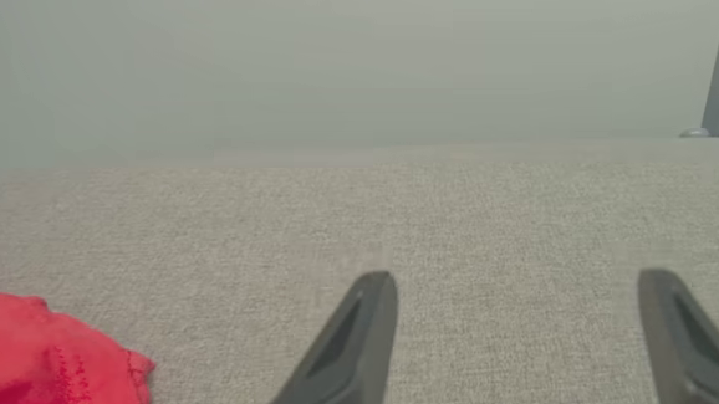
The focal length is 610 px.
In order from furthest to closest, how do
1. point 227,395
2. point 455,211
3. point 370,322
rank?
1. point 455,211
2. point 227,395
3. point 370,322

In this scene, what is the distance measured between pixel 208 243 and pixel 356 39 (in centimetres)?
38.7

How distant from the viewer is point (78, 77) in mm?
703

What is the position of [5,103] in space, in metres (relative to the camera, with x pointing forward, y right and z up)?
(0.729, -0.345, 0.097)

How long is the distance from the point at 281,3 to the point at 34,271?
1.315 ft

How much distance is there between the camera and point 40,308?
24.7cm

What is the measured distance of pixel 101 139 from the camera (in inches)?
29.11

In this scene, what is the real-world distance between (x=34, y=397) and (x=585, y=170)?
0.264 metres

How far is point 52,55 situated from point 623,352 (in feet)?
2.137

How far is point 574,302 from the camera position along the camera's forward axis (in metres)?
0.228

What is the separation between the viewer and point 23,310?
0.798ft

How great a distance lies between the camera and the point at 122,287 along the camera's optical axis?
284 mm

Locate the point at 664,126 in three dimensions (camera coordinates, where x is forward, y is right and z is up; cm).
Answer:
(64.7, 34.4, 9.1)

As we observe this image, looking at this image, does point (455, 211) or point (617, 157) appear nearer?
point (455, 211)

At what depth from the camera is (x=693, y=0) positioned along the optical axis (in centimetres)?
57.2

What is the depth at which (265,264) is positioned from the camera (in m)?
0.284

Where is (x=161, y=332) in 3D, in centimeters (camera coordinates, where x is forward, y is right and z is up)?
(25.4, -7.2, -5.0)

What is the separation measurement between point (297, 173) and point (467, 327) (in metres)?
0.177

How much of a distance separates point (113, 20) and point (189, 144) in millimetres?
135

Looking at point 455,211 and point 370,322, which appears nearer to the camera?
point 370,322

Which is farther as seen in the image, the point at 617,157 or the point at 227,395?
the point at 617,157

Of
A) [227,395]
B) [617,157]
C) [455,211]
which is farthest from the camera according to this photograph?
[617,157]

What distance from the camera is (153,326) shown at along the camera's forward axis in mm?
257
